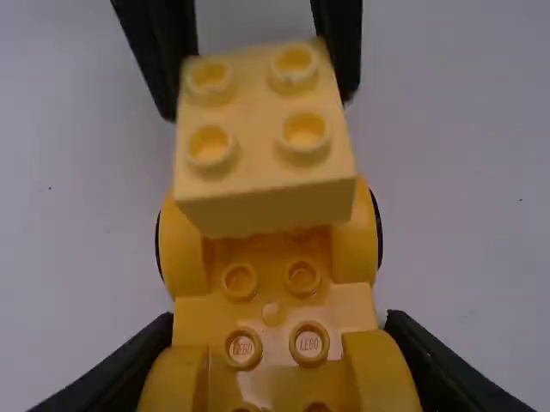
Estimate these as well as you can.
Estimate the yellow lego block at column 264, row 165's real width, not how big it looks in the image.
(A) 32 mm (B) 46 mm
A
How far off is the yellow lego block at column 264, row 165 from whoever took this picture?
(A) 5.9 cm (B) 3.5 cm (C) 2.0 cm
A
